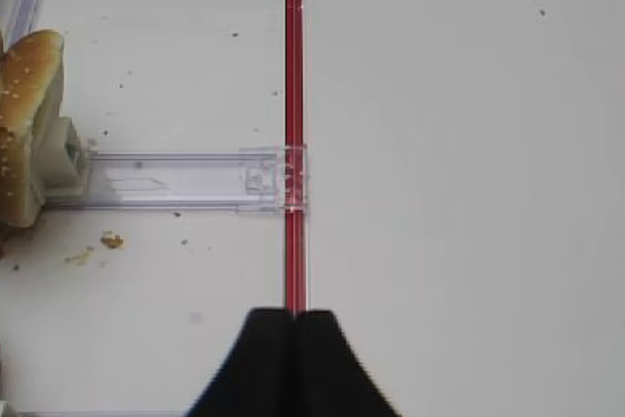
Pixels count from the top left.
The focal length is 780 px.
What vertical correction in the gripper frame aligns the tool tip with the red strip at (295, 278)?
Down 4.6in

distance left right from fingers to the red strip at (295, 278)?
Right 0.1in

